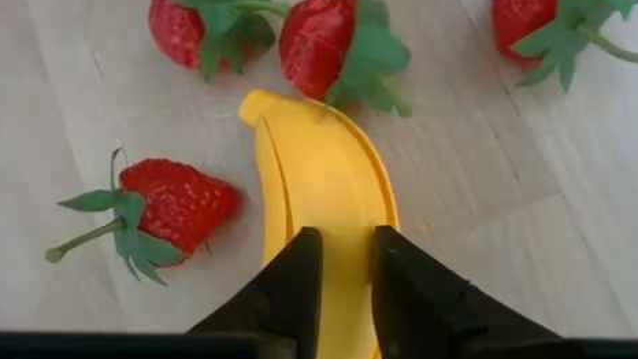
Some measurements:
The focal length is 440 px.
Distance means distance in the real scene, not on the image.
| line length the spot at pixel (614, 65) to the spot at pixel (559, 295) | 6.1 centimetres |
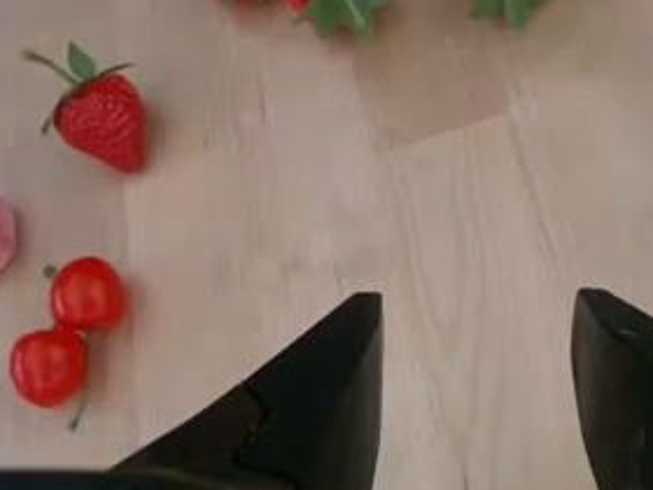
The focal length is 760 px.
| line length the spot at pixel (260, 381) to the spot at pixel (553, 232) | 16.5 centimetres |
